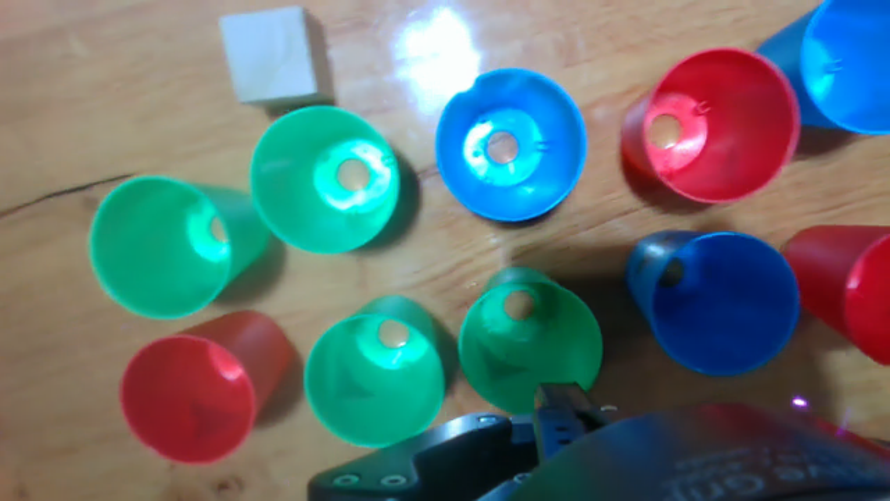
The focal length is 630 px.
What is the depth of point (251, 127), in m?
0.415
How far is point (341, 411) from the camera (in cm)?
36.8
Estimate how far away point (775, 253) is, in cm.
32.2
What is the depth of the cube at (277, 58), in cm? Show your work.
Actual size: about 5.8 cm
Opposite edges: (228, 66), (326, 52)
Size in the image = sqrt((326 - 228)^2 + (66 - 52)^2) = 99 px
Depth = focal length * actual size / size in the image = 630 * 5.8 / 99 = 36.9 cm
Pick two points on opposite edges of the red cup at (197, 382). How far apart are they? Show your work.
Actual size: about 9.7 cm
Opposite edges: (155, 452), (242, 312)
Size in the image = sqrt((242 - 155)^2 + (452 - 312)^2) = 165 px
